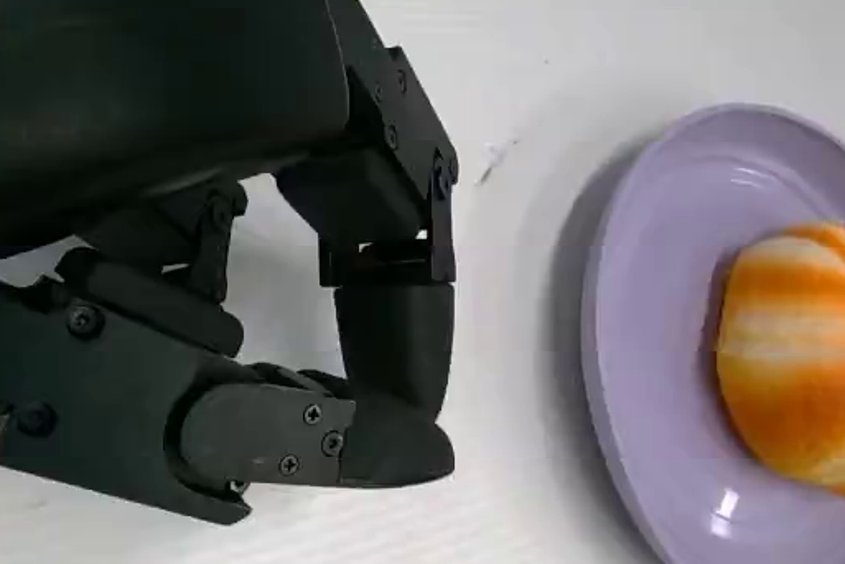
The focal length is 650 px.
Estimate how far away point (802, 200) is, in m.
0.28
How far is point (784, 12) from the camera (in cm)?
30.8
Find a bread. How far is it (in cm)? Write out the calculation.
Pixel: (798, 324)
Edges: (796, 228), (796, 479)
Size in the image = 479 - 228 = 251 px
Real size ~ 9.4 cm
Distance from the camera = focal length * real size / size in the image = 650 * 9.4 / 251 = 24.3 cm
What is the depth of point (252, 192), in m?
0.20
